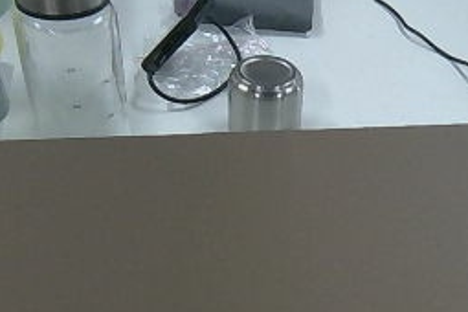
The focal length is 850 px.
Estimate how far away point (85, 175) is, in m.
0.450
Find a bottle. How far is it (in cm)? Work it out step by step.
Location: (65, 15)
Edge pixels: (16, 18), (113, 10)
Size in pixels = √((113 − 16)² + (18 − 10)²) = 97 px
Physical size ≈ 5.3 cm
Depth = focal length × physical size / size in pixels = 850 × 5.3 / 97 = 46.4 cm
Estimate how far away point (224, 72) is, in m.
0.723
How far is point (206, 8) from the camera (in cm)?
69.0
